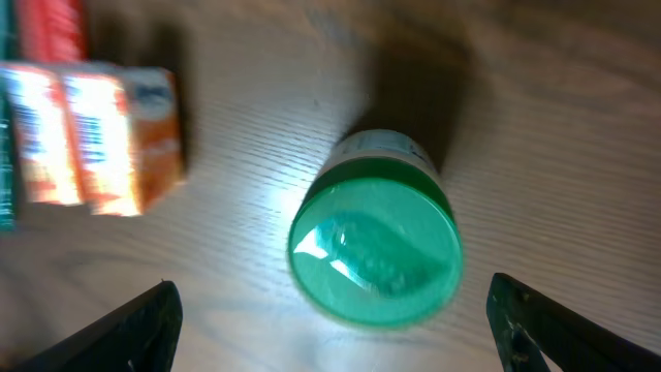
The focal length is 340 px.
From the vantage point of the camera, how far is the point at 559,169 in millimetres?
182

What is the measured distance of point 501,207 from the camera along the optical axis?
19.5 cm

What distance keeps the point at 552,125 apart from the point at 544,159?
19 millimetres

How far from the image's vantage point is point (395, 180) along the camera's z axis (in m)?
0.12

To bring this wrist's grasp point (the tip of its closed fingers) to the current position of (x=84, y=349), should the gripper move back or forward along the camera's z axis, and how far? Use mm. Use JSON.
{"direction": "back", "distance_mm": 33}

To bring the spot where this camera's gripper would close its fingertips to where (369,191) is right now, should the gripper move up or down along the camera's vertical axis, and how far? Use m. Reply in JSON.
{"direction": "up", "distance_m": 0.032}

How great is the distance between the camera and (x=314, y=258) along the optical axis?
12.9 cm

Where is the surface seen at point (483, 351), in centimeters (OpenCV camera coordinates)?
(10.9, 11.7, 23.2)

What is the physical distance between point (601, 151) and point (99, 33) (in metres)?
0.29

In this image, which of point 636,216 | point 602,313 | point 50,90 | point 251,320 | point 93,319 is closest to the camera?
point 50,90

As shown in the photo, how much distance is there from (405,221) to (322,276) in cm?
3.9

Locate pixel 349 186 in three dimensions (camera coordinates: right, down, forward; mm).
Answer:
(8, 1, 118)

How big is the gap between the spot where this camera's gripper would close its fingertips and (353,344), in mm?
178

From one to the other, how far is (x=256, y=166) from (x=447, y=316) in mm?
163

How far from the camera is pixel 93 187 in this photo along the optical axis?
176mm

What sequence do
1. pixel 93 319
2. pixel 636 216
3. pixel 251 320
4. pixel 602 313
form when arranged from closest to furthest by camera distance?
pixel 636 216, pixel 602 313, pixel 251 320, pixel 93 319

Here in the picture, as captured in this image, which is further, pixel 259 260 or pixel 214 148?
pixel 259 260

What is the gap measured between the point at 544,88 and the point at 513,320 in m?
0.14

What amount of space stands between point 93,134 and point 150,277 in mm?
141

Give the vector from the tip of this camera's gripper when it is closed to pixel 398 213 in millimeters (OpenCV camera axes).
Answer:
(25, -25, 23)

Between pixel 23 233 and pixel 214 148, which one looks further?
pixel 23 233

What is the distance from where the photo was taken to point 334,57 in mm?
182

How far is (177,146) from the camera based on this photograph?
20.5 centimetres

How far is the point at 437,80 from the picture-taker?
17.7 centimetres

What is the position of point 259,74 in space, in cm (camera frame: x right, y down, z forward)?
(-3.9, -6.3, 19.2)

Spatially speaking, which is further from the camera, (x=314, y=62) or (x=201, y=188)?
(x=201, y=188)

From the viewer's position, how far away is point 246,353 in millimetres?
273
